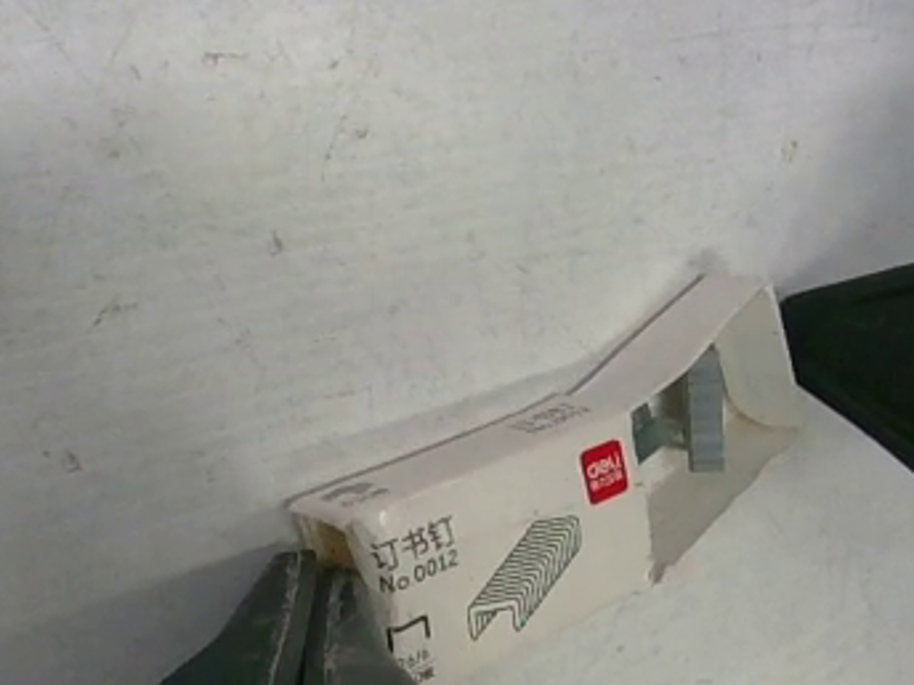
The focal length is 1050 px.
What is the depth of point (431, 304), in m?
0.156
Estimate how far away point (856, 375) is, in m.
0.176
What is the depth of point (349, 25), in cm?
14.0
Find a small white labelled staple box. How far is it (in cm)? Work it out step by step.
Position in the image: (519, 524)
Edges: (534, 408), (634, 590)
Apparent size = √((634 - 534)² + (590 - 408)²) = 208 px
Real size ≈ 3.2 cm
Distance from the camera = focal length · real size / apparent size = 1050 · 3.2 / 208 = 16.2 cm
